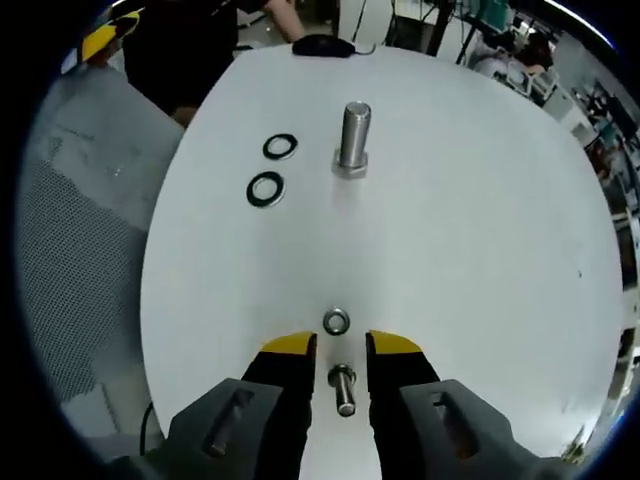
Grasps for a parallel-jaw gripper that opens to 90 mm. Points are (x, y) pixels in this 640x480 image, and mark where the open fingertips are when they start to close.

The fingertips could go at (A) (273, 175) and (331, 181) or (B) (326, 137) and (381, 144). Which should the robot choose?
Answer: B

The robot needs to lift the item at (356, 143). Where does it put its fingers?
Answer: [[327, 137], [379, 145]]

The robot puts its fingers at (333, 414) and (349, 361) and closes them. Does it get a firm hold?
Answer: Yes

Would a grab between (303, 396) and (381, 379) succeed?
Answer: Yes

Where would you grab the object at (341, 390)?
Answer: [[317, 388], [367, 389]]

